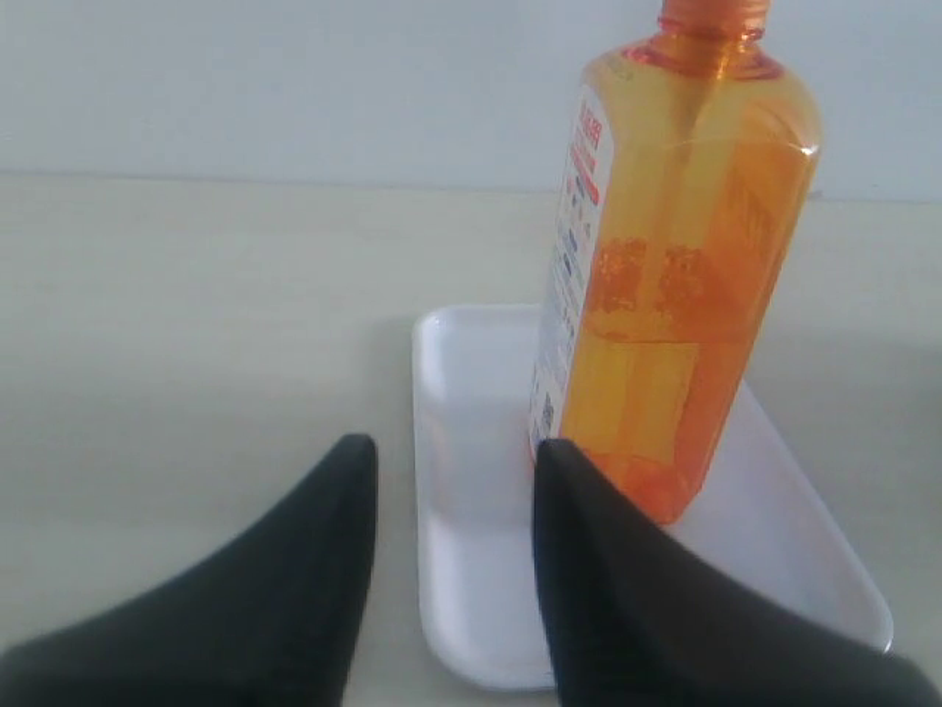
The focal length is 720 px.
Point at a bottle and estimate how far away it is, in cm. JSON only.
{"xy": [692, 161], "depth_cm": 24.9}
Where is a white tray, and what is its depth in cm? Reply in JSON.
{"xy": [757, 522], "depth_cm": 35.6}
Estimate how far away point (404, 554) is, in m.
0.330
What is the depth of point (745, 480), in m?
0.379
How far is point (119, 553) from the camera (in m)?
0.325
